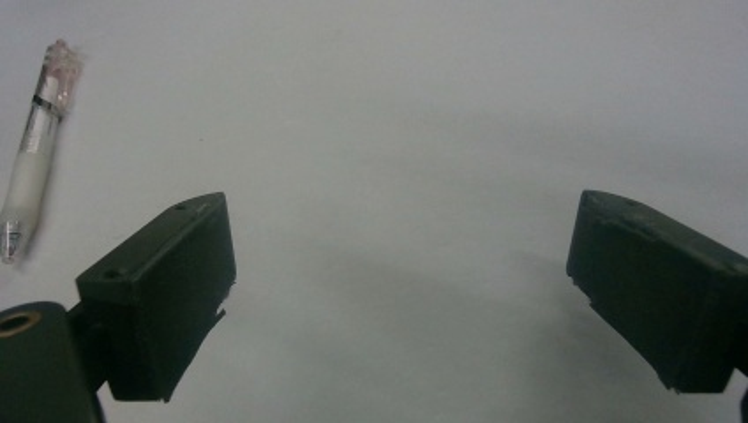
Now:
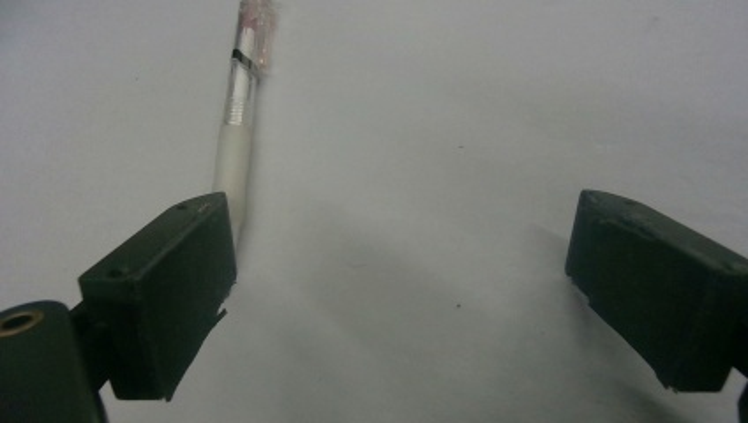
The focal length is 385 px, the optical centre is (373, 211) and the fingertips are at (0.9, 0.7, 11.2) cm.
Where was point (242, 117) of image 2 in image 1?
[38, 146]
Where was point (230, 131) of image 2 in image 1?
[25, 157]
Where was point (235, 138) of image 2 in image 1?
[30, 163]
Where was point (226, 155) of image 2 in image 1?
[20, 176]
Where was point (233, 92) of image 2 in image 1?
[32, 128]
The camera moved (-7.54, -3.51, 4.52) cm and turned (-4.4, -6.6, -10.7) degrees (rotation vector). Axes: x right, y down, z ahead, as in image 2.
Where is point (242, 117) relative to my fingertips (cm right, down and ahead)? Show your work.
Match in image 1: (38, 146)
Lens distortion: small
With the camera's turn undone = (38, 146) rotated by (4.4, 6.6, 10.7) degrees = (122, 68)
Shift in x = 122 - 242 = -120 px
Pixels from centre = 122 - 373 = -251 px
Depth = (focal length * move right - pixels from centre * move ahead) / shift = (385 * (-7.54) - (-251) * 4.52) / (-120) = (-2902.9 - (-1134.52)) / (-120) = -1768.38 / (-120) = 14.7 cm
Right of the camera = (x - centre x) * depth / focal length = (242 - 373) * 14.7 / 385 = -5.0 cm
Down from the camera = (y - centre y) * depth / focal length = (117 - 211) * 14.7 / 385 = -3.6 cm
From the fingertips = (right, down, depth) - fingertips = (-5.0, -3.6, 14.7) - (0.9, 0.7, 11.2) = (-5.9, -4.3, 3.5) cm
Between the fingers? no
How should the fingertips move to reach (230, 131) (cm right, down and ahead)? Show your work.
Match in image 1: (25, 157)
Lens distortion: small
With the camera's turn undone = (25, 157) rotated by (4.4, 6.6, 10.7) degrees = (110, 77)
Shift in x = 110 - 230 = -120 px
Pixels from centre = 110 - 373 = -263 px
Depth = (focal length * move right - pixels from centre * move ahead) / shift = (385 * (-7.54) - (-263) * 4.52) / (-120) = (-2902.9 - (-1188.76)) / (-120) = -1714.14 / (-120) = 14.3 cm
Right of the camera = (x - centre x) * depth / focal length = (230 - 373) * 14.3 / 385 = -5.3 cm
Down from the camera = (y - centre y) * depth / focal length = (131 - 211) * 14.3 / 385 = -3.0 cm
From the fingertips = (right, down, depth) - fingertips = (-5.3, -3.0, 14.3) - (0.9, 0.7, 11.2) = (-6.2, -3.7, 3.1) cm
Between the fingers? no
